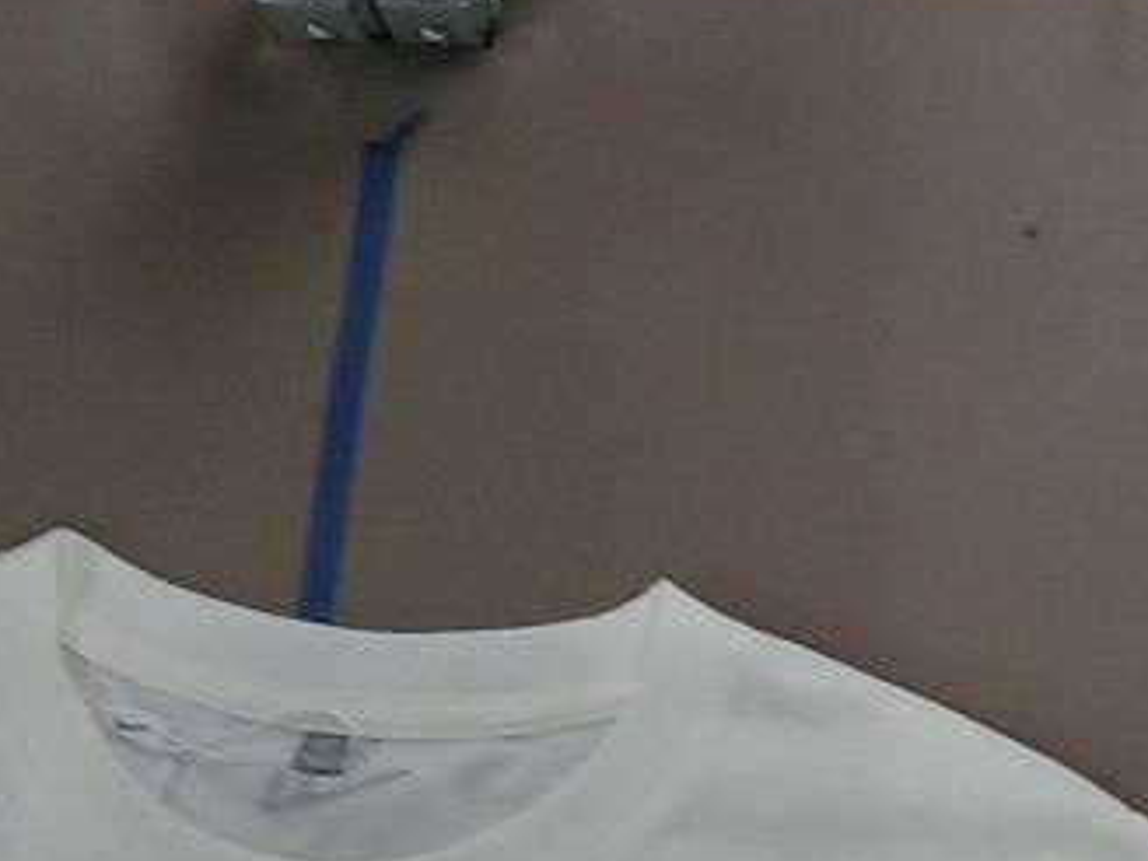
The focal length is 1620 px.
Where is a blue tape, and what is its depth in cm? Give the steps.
Location: (379, 159)
Endpoints: (309, 616), (394, 126)
Apparent size = √((394 − 309)² + (616 − 126)²) = 497 px
Real size ≈ 14.3 cm
Depth = focal length × real size / apparent size = 1620 × 14.3 / 497 = 46.6 cm
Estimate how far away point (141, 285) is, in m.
0.46
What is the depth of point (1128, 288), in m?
0.45
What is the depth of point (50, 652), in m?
0.43
